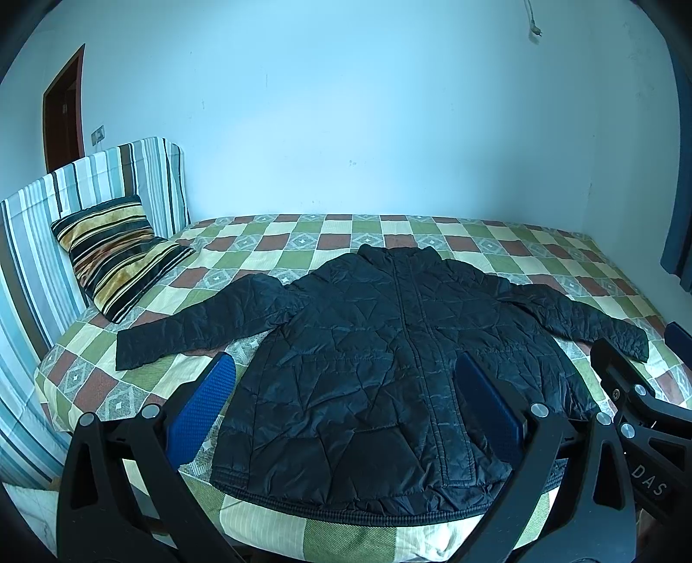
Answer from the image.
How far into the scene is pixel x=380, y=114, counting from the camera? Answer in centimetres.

About 80.3 cm

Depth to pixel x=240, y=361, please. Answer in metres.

About 0.418 m

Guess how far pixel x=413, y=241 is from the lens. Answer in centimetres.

About 80.8 cm

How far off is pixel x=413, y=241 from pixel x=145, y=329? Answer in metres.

About 0.764 m

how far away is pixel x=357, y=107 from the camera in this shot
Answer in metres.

About 0.795 m

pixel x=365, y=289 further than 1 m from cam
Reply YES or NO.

NO

